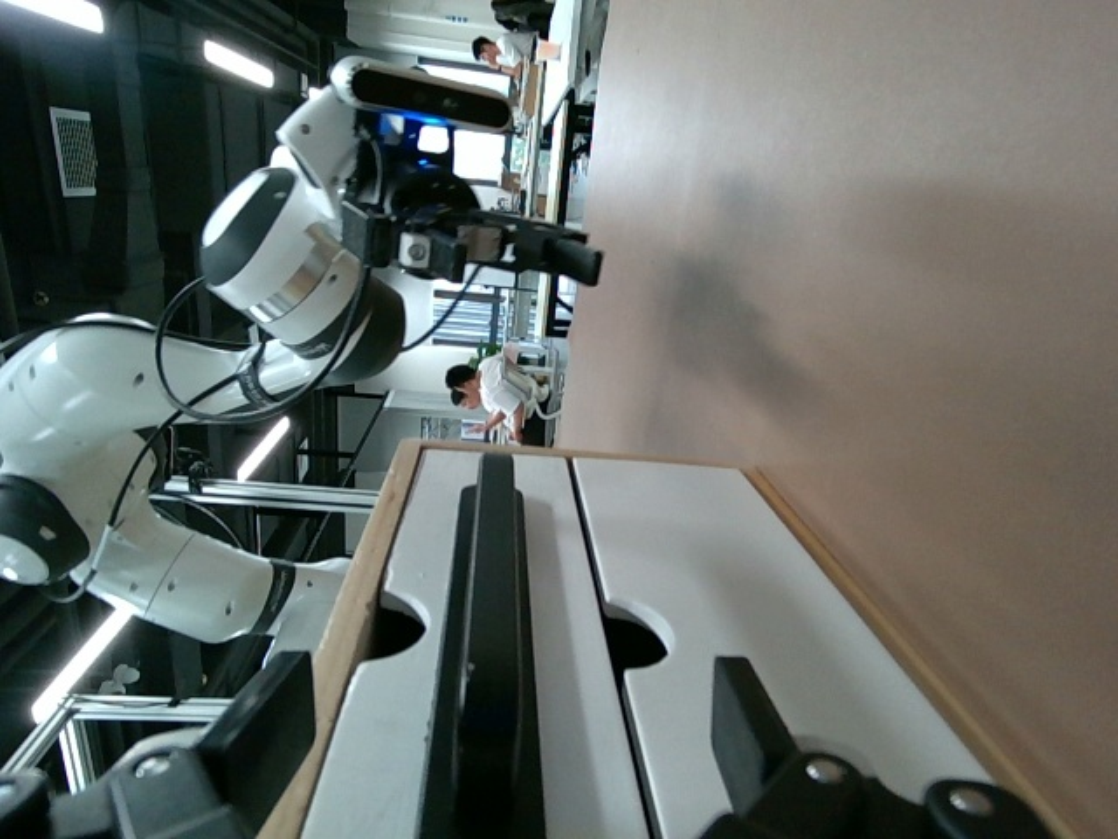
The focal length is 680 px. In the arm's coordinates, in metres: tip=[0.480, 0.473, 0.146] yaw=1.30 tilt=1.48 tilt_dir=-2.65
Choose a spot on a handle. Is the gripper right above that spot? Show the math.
Handle: pixel (495, 665)
Where the gripper would land: (1066, 683)
Gap right in the image ≈ 0.008 m (measured in the arm's xy plane; from this camera angle, the point appears left of the landing spot)
Gap up in the image ≈ -0.002 m
Image right, in the arm's axes = (cos(yaw), sin(yaw)) = (cos(1.30), sin(1.30)) = (0.267, 0.964)
Image up, in the arm's axes = (-sin(yaw), cos(yaw)) = (-0.964, 0.267)
Move = gap right × image right + gap up × image up = 0.008 × (0.267, 0.964) + (-0.002) × (-0.964, 0.267) = (0.004, 0.007) m
Goal = tip + move = (0.480, 0.473) + (0.004, 0.007) = (0.484, 0.480) m
Length of the move = √(0.004² + 0.007²) = 0.008 m
Lined up (within 0.02 m)? 0.008 < 0.02, so yes
